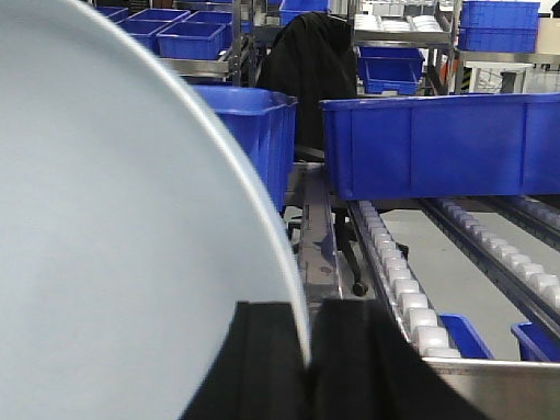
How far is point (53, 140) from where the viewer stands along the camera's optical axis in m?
0.148

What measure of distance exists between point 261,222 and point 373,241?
1.916 feet

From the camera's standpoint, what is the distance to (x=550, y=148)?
34.92 inches

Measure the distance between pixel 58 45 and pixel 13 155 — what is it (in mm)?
38

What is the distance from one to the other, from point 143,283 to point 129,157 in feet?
0.115

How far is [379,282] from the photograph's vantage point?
556 millimetres

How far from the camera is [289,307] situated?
0.110 meters

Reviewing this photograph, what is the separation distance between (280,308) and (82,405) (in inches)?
3.43

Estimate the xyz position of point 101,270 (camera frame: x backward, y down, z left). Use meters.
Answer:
(-0.156, 0.017, 0.050)

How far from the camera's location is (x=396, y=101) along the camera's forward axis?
2.844 feet

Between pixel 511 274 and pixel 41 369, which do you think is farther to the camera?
pixel 511 274

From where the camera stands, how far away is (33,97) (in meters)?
0.143

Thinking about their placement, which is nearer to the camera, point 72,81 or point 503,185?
point 72,81

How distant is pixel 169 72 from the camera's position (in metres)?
0.117

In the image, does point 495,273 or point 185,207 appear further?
point 495,273

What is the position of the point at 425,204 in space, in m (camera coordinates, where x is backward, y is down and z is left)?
(-0.971, -0.010, -0.261)

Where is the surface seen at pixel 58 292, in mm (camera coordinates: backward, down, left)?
(-163, 24, 64)

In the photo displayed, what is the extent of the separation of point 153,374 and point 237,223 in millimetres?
53

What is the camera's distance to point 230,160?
0.380ft

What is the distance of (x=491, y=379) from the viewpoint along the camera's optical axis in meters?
0.319

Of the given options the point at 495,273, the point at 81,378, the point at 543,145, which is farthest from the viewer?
the point at 543,145

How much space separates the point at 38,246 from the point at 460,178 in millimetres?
843

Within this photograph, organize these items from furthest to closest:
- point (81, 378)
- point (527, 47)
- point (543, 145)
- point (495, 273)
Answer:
point (527, 47) > point (543, 145) > point (495, 273) > point (81, 378)
